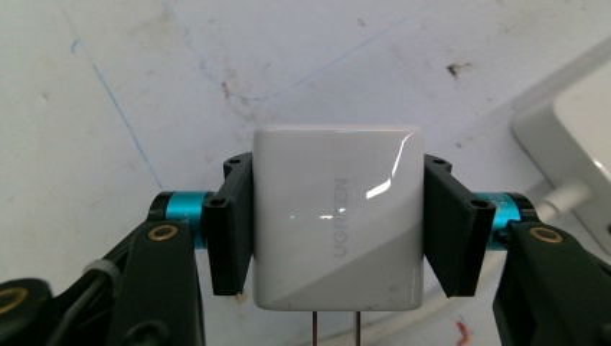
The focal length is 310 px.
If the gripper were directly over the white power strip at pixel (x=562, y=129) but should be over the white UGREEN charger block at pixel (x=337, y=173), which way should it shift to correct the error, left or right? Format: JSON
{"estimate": "left"}
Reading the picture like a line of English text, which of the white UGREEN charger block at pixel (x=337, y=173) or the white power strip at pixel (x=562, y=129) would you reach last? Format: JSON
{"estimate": "the white power strip"}
